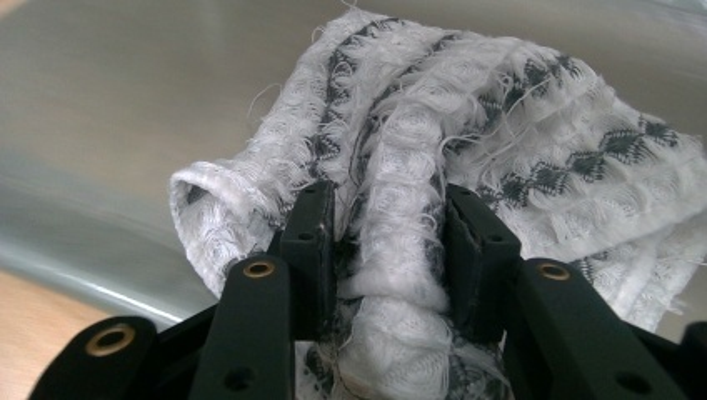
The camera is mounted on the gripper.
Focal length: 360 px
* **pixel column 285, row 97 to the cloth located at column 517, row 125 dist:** 77 millimeters
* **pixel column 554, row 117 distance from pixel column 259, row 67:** 114 millimeters
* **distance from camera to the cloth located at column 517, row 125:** 118 millimeters
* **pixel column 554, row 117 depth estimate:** 117 millimeters
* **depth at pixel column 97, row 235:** 108 millimeters
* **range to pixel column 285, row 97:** 122 millimeters
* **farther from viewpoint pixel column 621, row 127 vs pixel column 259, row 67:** pixel column 259, row 67
